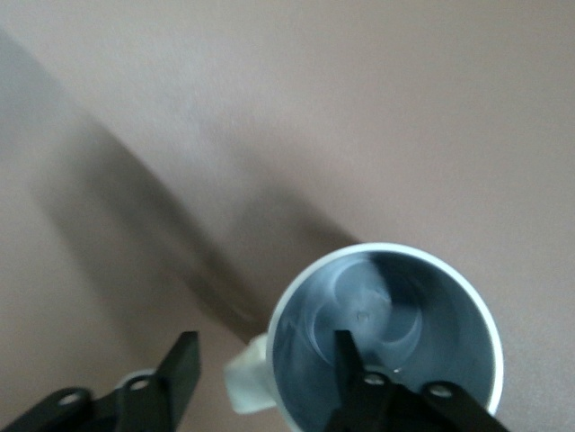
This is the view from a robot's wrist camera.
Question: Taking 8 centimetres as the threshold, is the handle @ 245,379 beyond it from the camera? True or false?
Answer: True.

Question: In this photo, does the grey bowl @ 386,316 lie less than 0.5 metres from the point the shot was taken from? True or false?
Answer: True.

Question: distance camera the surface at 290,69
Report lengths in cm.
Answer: 23.5

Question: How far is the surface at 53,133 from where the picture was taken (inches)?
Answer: 10.0

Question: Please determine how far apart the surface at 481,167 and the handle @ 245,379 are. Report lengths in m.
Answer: 0.187

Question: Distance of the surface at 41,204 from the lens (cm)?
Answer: 25.0

